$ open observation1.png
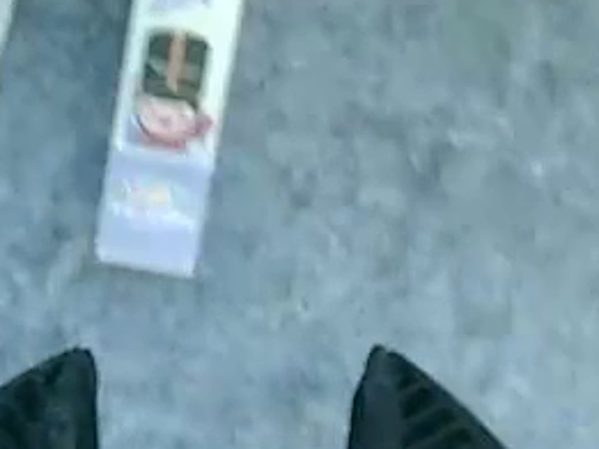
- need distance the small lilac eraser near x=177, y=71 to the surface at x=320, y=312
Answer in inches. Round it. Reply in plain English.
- Straight-line distance, the small lilac eraser near x=177, y=71 to the surface at x=320, y=312: 2 inches.
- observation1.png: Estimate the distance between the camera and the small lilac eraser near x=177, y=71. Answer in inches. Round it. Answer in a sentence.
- The estimated depth of the small lilac eraser near x=177, y=71 from the camera is 6 inches.
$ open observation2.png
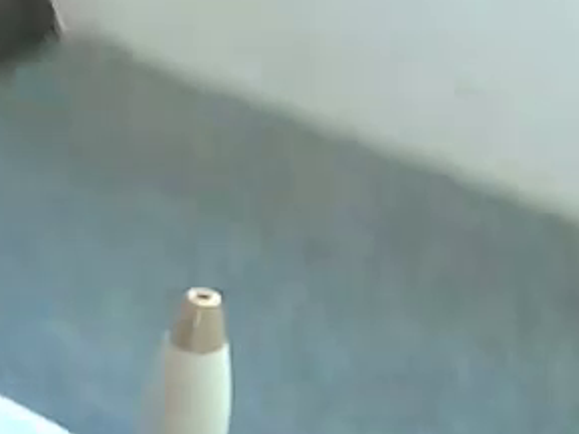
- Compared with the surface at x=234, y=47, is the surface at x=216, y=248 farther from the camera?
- No.
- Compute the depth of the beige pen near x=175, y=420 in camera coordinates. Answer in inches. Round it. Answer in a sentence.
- Measured from the camera, the beige pen near x=175, y=420 is 5 inches away.
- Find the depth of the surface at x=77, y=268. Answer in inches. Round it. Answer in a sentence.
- The camera sees the surface at x=77, y=268 at a depth of 22 inches.
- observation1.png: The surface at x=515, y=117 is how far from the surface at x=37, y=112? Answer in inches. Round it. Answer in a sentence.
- The 3D distance between the surface at x=37, y=112 and the surface at x=515, y=117 comes to 3 inches.
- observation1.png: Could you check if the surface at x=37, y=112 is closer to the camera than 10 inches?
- Yes.
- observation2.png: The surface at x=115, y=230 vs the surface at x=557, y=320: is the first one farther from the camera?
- Yes.
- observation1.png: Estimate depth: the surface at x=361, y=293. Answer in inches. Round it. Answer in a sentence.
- The estimated depth of the surface at x=361, y=293 from the camera is 7 inches.
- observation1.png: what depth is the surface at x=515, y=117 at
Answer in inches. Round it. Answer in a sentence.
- Judging by eye, the surface at x=515, y=117 is 7 inches from the camera.
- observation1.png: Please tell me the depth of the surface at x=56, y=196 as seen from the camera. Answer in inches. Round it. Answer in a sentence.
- The distance from the camera to the surface at x=56, y=196 is 7 inches.
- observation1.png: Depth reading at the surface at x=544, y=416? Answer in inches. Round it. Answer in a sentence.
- Judging by eye, the surface at x=544, y=416 is 7 inches from the camera.
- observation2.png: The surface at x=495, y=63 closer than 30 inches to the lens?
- Yes.
